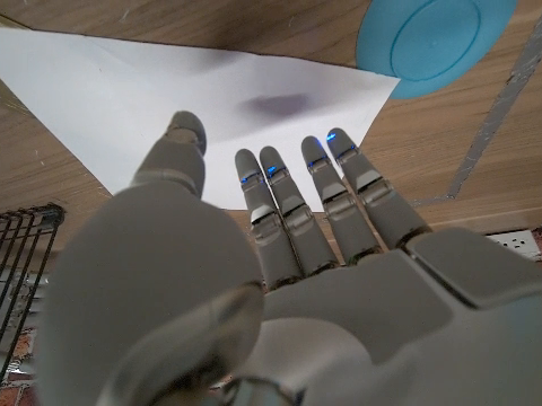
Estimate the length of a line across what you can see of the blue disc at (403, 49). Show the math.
Actual span ≈ 9.6 cm
Endpoints: (356, 49), (488, 49)
Span in pixels = 488 - 356 = 132 px
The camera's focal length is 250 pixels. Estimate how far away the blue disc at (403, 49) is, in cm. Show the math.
Distance from the camera = focal length · actual span / span in pixels = 250 · 9.6 / 132 = 18.2 cm
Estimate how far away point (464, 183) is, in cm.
33.6
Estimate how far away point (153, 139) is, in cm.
23.3
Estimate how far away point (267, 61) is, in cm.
17.9
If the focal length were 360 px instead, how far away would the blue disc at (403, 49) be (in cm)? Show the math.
Distance from the camera = focal length · actual span / span in pixels = 360 · 9.6 / 132 = 26.2 cm
